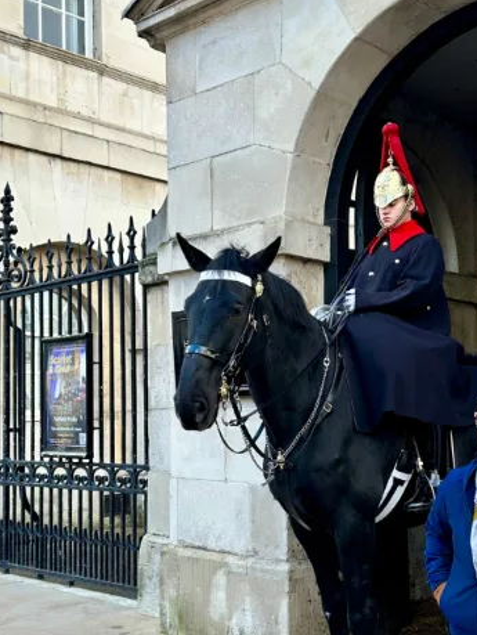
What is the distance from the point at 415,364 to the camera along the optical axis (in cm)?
453

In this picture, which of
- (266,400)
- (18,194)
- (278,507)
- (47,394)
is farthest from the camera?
(18,194)

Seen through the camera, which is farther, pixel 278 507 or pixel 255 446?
pixel 278 507

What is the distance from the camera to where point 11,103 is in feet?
43.0

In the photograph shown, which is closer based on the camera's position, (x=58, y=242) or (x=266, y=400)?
(x=266, y=400)

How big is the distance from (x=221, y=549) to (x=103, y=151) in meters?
9.34

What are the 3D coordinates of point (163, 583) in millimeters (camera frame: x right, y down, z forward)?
(-548, 1950, 6470)

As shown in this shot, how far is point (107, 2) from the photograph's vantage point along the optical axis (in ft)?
47.8

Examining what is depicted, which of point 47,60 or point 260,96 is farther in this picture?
point 47,60

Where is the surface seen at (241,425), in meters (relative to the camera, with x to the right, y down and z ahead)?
(0.01, 0.54, 4.46)

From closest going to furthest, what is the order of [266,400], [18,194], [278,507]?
[266,400]
[278,507]
[18,194]

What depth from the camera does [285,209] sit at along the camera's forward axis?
5.97m

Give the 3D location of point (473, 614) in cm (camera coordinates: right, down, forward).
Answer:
(77, 97, 284)

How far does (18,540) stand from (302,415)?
554 cm

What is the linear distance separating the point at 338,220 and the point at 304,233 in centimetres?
34

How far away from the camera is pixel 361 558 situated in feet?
14.5

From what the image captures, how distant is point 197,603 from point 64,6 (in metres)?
11.0

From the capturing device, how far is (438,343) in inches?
183

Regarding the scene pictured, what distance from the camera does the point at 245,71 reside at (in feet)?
20.7

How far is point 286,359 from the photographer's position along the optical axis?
4549 millimetres

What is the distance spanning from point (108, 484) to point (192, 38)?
3.78 meters

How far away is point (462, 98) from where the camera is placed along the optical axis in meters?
7.74

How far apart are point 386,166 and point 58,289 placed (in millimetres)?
4541
